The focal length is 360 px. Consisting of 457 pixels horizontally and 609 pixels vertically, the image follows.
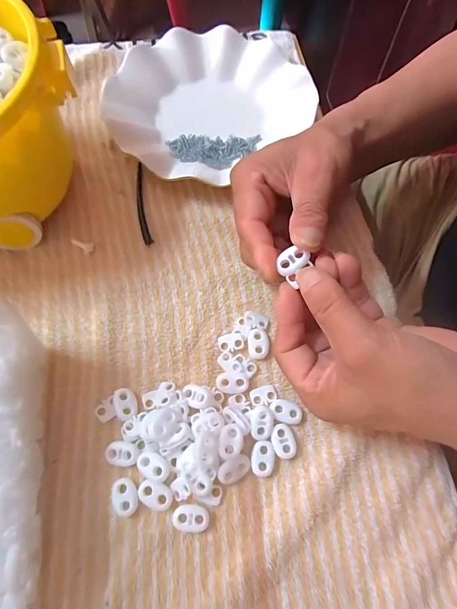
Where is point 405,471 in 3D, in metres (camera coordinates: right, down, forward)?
(0.117, 0.111, 0.233)

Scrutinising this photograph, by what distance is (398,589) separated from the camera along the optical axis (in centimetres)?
20.6

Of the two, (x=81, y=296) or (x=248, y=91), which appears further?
(x=248, y=91)

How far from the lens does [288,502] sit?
22.5cm

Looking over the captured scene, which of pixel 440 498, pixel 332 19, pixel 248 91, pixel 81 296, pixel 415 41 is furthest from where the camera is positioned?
pixel 332 19

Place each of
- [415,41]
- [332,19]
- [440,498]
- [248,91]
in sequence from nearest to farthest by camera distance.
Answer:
1. [440,498]
2. [248,91]
3. [415,41]
4. [332,19]

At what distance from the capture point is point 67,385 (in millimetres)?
256

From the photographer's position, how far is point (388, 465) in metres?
0.236

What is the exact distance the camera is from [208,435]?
0.225m

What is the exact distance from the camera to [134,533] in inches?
8.55

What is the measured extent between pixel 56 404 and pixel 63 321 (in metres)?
0.062

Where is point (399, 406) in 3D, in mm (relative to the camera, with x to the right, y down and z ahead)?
(85, 51, 178)

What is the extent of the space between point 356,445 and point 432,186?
302 mm

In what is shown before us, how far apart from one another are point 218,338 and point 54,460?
0.136 metres

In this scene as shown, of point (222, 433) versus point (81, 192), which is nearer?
point (222, 433)

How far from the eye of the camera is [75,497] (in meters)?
0.228

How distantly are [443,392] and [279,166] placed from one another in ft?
0.538

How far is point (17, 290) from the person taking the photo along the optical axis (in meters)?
0.283

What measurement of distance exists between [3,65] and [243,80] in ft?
0.701

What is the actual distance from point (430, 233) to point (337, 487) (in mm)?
285

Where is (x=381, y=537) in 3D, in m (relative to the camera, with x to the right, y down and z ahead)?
(0.095, 0.145, 0.218)

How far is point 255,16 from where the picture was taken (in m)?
1.311

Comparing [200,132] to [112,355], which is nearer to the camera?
[112,355]
